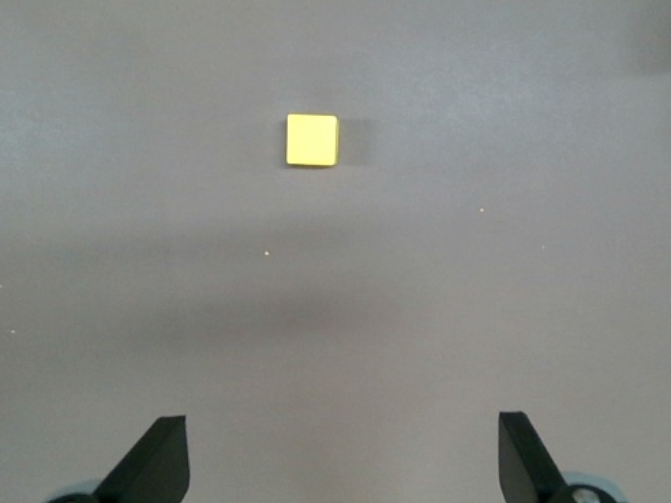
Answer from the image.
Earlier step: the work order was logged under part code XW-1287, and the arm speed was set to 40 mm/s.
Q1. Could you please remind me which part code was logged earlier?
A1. XW-1287

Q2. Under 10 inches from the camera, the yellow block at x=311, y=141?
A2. no

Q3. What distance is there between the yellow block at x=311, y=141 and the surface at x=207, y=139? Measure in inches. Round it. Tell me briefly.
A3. The estimated distance from the surface at x=207, y=139 to the yellow block at x=311, y=141 is 5 inches.

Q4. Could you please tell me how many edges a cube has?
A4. A cube has twelve edges.

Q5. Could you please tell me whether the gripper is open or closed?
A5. It is open.

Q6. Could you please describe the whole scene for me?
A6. A single yellow block sits on a plain grey surface, with a few tiny light specks scattered around it. Two dark gripper fingers reach in from the bottom left and bottom right of the view.

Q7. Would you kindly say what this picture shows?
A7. The picture shows a yellow block on a grey surface, seen from above a gripper whose two dark fingers are visible at the bottom edge.

